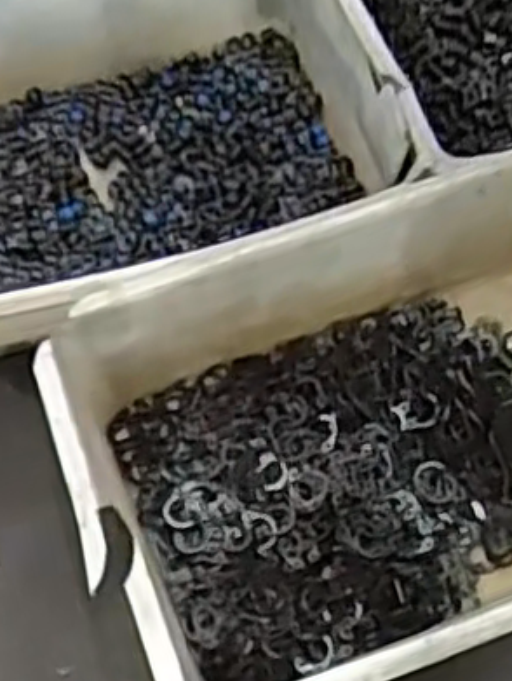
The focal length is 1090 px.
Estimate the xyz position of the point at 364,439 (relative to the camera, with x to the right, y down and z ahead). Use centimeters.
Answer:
(3.6, 3.3, 35.9)

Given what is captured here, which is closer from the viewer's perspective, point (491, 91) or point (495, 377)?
point (495, 377)

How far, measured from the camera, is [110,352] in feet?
1.15

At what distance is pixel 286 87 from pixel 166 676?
0.849 feet

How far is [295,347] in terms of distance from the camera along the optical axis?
0.39 meters

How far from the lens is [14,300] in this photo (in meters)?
0.34

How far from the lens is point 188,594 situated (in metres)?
0.33

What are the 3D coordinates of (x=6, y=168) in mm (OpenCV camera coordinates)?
(-95, -65, 426)

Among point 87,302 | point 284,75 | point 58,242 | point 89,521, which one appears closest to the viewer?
point 89,521

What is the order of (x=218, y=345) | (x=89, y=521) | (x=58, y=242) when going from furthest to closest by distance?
1. (x=58, y=242)
2. (x=218, y=345)
3. (x=89, y=521)

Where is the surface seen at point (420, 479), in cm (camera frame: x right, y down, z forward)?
(5.4, 4.6, 35.4)

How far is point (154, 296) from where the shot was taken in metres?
0.34

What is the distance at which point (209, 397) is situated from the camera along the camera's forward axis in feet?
1.23

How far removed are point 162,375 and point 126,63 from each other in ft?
0.49

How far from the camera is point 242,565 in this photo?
340 mm

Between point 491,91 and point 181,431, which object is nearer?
point 181,431

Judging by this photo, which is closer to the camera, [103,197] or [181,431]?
[181,431]

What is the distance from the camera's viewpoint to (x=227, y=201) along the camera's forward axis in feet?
1.40

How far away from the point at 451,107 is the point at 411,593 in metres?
0.20

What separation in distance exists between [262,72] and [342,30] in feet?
0.17

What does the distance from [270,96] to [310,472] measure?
0.552 feet

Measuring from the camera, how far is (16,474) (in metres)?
0.36

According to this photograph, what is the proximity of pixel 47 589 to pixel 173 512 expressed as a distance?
1.83 inches
